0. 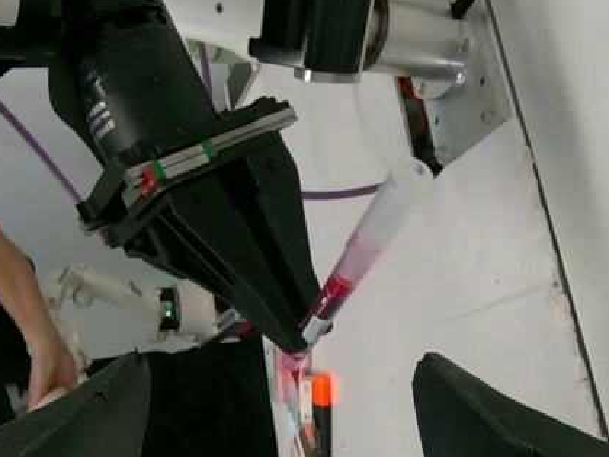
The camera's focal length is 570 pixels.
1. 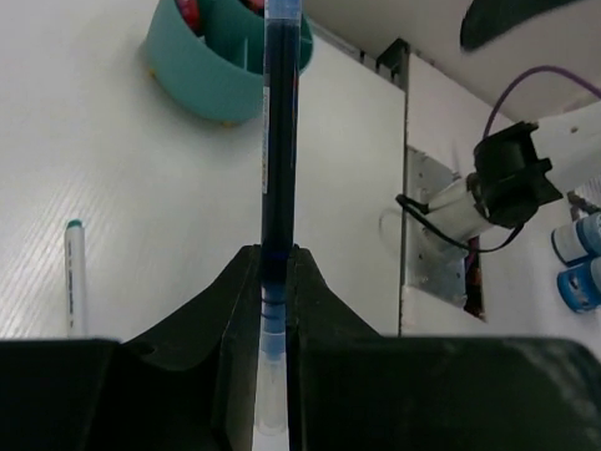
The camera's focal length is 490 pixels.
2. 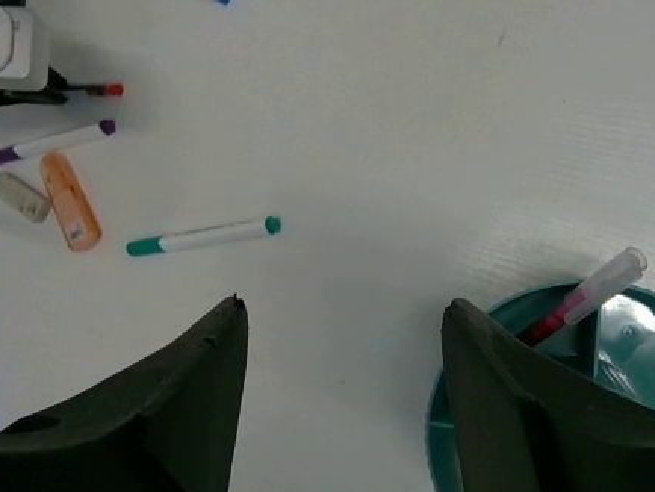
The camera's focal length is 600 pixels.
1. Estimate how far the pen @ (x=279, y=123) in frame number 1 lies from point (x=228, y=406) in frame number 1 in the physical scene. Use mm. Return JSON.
{"answer_mm": 82}
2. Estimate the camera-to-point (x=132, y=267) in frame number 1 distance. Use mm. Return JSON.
{"answer_mm": 386}
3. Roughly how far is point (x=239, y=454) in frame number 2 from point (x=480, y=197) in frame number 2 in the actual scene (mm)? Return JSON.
{"answer_mm": 239}
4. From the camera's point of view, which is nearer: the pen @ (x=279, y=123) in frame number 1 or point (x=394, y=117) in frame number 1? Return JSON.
{"answer": "pen @ (x=279, y=123) in frame number 1"}
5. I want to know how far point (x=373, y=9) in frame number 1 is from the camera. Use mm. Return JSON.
{"answer_mm": 716}
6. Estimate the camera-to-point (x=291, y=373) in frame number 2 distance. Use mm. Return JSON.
{"answer_mm": 409}
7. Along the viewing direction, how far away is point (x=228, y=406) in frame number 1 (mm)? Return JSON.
{"answer_mm": 67}
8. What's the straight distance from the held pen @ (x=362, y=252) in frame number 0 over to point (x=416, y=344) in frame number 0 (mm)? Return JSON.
{"answer_mm": 397}
